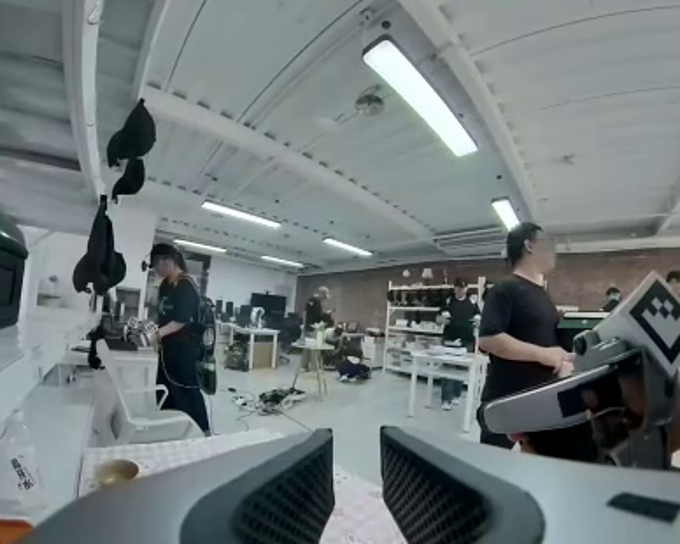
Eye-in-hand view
What's the depth of the cloth at [356, 534] in this frame?
A. 0.41 m B. 0.26 m C. 0.17 m D. 0.64 m

A

Pick the nearer of the point at [353, 144] and the point at [125, 267].
A. the point at [353, 144] B. the point at [125, 267]

B

Which is nearer to us in this shot, the point at [447, 390] or the point at [342, 72]?
A. the point at [447, 390] B. the point at [342, 72]

B

between the point at [484, 99] and the point at [295, 134] which is further from camera
A. the point at [295, 134] B. the point at [484, 99]

A

